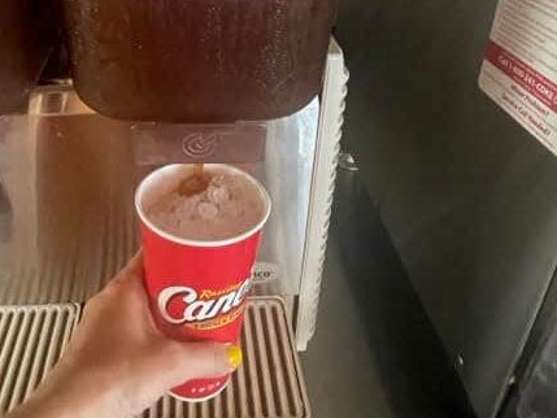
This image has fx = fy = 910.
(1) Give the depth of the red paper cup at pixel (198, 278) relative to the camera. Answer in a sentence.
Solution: From the lens, the red paper cup at pixel (198, 278) is about 621 mm away.
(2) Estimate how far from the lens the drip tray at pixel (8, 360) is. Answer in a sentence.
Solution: Relative to the camera, the drip tray at pixel (8, 360) sits at a depth of 732 mm.
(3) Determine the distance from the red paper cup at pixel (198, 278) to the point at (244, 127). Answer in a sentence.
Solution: The straight-line distance between the red paper cup at pixel (198, 278) and the point at (244, 127) is 108 mm.
